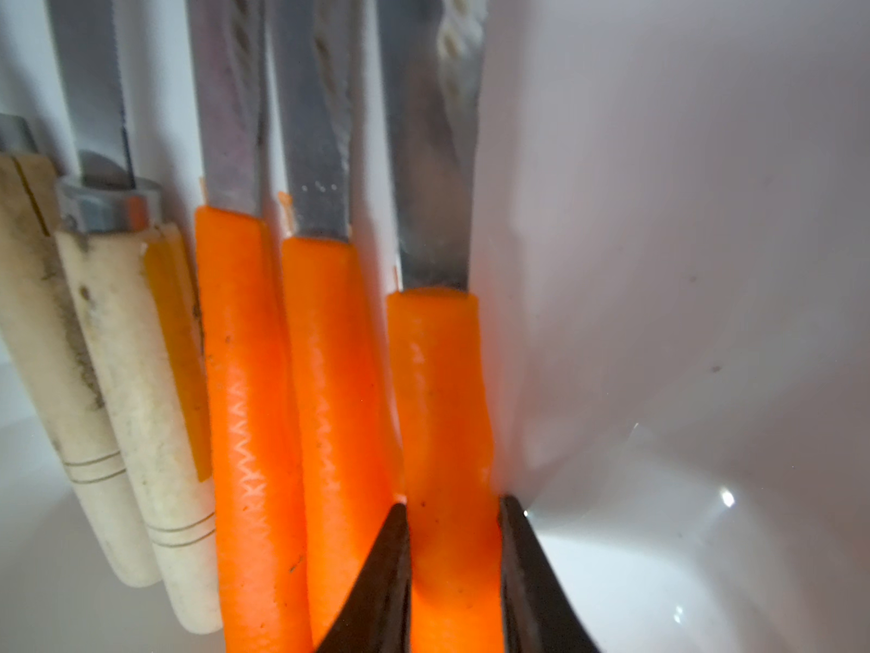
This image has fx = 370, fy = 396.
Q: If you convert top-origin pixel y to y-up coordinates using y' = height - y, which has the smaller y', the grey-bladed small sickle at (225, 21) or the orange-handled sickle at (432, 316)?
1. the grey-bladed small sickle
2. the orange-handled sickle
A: 2
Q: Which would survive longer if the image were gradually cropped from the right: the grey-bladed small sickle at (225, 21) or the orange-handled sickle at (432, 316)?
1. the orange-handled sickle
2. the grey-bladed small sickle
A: 2
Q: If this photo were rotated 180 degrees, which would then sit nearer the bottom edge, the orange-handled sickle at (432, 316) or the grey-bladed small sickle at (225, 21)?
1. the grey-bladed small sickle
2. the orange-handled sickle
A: 1
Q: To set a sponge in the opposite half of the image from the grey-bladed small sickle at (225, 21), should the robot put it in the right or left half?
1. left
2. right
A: 2
